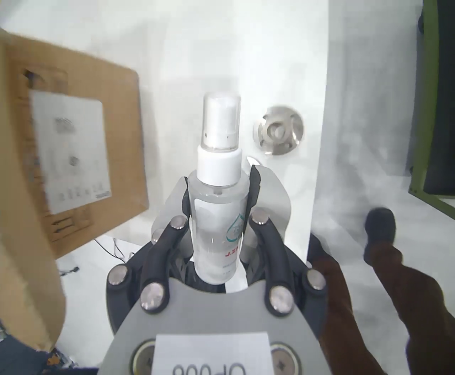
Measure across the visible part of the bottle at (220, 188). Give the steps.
Actual size ≈ 3.5 cm
Edge pixels: (188, 188), (249, 188)
Apparent size = 249 - 188 = 61 px
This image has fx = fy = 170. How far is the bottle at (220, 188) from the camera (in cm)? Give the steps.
Distance from the camera = focal length · actual size / apparent size = 170 · 3.5 / 61 = 9.8 cm
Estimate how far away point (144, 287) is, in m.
0.059
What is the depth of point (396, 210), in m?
0.636
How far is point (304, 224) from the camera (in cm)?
21.5
